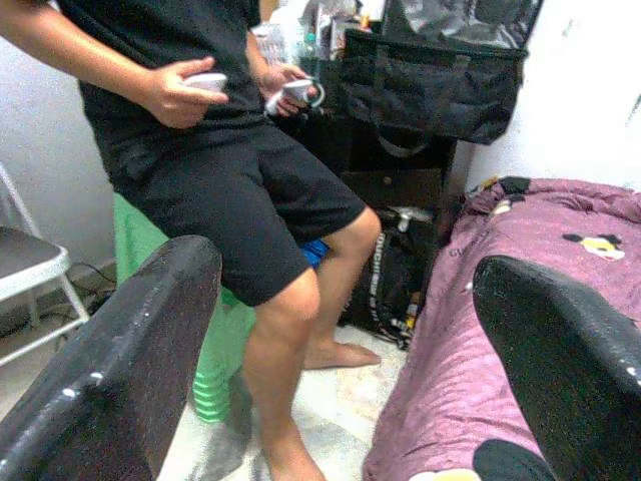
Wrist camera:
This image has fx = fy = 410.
The point at (205, 451) or the point at (90, 36), farther from camera?
The point at (205, 451).
The point at (170, 224) — depth?
27.2 inches.
Identify whichever of the point at (361, 454) and the point at (117, 163) lies farther from the camera.
The point at (361, 454).
Distance from the point at (90, 36) to the point at (361, 454)?
37.2 inches.
How far from the point at (341, 45) is the point at (117, 163)?
31.6 inches.
is the point at (341, 45) closer than 70 inches to the camera
(Y/N)
Y.
Is the point at (377, 323) less than 33 inches away from where the picture was taken? (Y/N)
N.
The point at (170, 224) is how far from the point at (377, 323)?
28.1 inches.
